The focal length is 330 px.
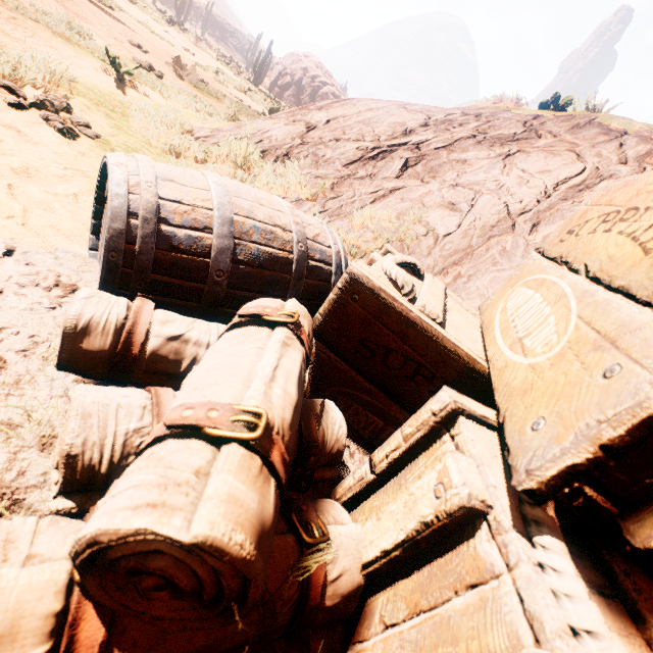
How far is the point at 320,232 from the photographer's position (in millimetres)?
1564

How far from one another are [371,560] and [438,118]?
4461 millimetres

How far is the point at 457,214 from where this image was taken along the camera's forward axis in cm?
288

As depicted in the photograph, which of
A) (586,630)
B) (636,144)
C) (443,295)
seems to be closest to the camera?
(586,630)

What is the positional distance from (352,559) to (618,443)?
532mm

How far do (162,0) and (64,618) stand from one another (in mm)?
75208

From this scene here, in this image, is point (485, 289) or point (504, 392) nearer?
point (504, 392)

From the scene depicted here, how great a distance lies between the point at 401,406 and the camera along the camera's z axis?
1128 millimetres

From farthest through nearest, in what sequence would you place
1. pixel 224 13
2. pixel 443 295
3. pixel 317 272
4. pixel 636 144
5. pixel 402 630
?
pixel 224 13 → pixel 636 144 → pixel 317 272 → pixel 443 295 → pixel 402 630

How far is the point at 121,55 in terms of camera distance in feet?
20.7

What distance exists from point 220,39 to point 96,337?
80.4 m

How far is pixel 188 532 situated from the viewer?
0.37 m

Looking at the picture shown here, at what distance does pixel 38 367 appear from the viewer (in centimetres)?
89

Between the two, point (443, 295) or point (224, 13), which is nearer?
point (443, 295)

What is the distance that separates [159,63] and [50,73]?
694cm

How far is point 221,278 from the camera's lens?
47.1 inches

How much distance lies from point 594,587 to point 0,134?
3.35 m

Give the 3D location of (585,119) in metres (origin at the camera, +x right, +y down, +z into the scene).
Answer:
(2.81, -2.25, 3.55)

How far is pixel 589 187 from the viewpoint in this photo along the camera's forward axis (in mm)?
2938

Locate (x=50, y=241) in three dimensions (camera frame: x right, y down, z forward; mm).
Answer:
(-1204, -372, 1425)

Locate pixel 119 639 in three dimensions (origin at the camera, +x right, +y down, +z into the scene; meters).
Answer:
(-0.28, 0.43, 0.45)

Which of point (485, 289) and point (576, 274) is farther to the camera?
point (485, 289)

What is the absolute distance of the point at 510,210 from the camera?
287cm
